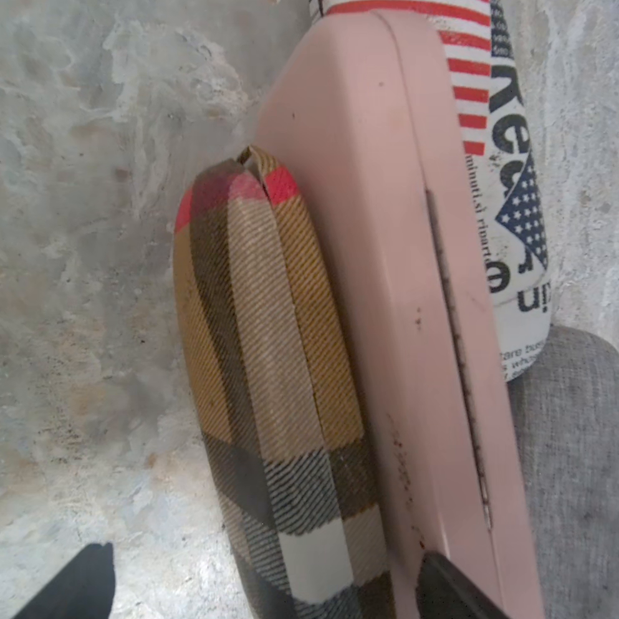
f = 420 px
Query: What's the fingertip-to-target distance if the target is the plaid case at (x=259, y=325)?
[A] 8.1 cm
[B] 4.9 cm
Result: B
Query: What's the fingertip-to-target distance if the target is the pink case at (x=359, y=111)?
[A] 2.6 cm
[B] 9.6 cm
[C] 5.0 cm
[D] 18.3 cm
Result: B
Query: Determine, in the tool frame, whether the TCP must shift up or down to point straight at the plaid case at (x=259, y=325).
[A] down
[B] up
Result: B
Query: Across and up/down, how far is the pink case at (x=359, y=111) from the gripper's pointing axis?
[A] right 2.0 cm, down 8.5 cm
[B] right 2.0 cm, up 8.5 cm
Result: B
